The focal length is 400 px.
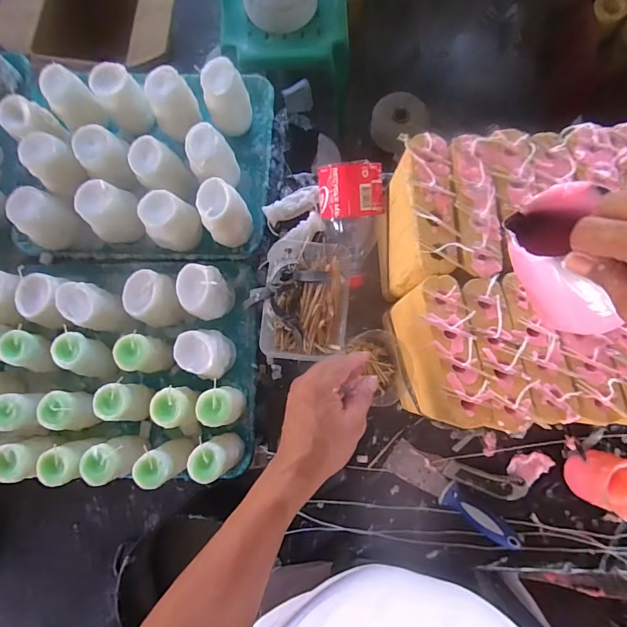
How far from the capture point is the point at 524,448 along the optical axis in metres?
0.61

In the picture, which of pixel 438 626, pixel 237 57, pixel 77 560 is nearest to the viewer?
pixel 438 626

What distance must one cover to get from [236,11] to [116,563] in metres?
1.53

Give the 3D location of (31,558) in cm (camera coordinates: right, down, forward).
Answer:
(-91.9, 80.1, 132.1)

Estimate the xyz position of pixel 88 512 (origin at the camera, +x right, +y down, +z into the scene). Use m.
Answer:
(-0.760, 0.670, 1.364)

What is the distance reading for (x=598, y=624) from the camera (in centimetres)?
97.9

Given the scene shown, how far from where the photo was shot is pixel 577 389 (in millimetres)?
426

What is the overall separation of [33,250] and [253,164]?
1.350 feet

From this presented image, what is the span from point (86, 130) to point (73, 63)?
0.93 meters

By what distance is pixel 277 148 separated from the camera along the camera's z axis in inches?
28.74

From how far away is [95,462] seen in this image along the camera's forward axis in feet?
1.80

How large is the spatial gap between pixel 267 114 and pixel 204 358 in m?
0.46

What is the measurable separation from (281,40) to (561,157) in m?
1.01

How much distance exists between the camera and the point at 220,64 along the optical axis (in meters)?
0.63

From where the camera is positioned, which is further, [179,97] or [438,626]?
[179,97]

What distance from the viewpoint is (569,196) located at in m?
0.33

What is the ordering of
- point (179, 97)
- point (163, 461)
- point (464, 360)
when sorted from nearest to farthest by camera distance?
point (464, 360) < point (163, 461) < point (179, 97)

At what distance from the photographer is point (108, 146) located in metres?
0.63

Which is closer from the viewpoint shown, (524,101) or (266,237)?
(266,237)

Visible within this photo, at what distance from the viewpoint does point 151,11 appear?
124.3 cm

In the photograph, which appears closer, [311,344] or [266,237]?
[311,344]

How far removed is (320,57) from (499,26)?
2.781 feet

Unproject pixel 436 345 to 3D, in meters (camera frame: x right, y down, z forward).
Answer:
(0.131, 0.034, 0.432)
